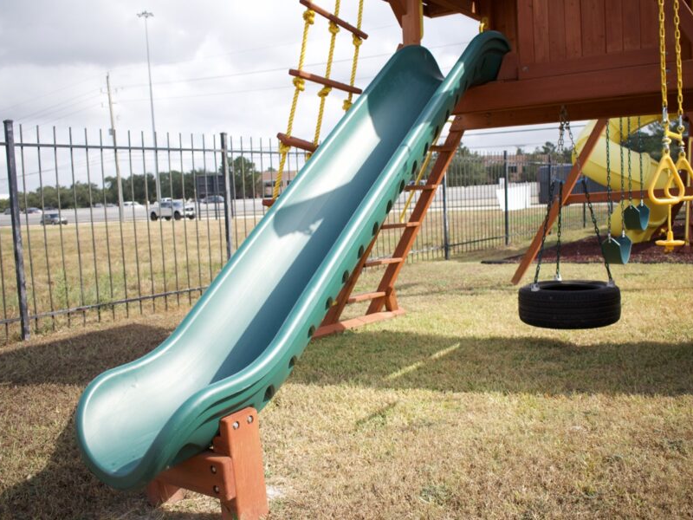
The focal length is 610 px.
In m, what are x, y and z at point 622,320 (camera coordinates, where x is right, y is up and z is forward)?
(2.74, -0.60, 6.09)

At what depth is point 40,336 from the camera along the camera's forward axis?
259 inches

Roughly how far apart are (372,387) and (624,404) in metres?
1.62

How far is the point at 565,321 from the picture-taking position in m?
4.10

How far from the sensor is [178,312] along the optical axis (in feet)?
25.5

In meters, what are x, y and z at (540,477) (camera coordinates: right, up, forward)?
(0.90, -1.01, 2.86)

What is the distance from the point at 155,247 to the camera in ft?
52.7

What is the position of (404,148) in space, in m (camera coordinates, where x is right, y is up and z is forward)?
(0.36, 0.69, 3.80)

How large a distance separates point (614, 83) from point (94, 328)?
569cm

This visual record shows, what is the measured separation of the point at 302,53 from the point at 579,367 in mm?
3210

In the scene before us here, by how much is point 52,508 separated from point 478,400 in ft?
8.12

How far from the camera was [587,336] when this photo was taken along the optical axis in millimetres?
5528

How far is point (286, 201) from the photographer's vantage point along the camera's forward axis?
158 inches

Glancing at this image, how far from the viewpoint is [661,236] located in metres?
12.7

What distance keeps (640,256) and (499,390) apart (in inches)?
318

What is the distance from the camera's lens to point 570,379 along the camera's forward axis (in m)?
4.28

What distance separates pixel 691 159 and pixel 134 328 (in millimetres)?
9797

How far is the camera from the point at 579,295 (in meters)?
4.08

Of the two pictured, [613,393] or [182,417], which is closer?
[182,417]

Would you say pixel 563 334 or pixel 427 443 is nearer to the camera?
pixel 427 443

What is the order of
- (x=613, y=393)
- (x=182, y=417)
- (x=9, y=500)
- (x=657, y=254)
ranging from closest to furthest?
1. (x=182, y=417)
2. (x=9, y=500)
3. (x=613, y=393)
4. (x=657, y=254)

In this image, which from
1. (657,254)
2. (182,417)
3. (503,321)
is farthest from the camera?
(657,254)
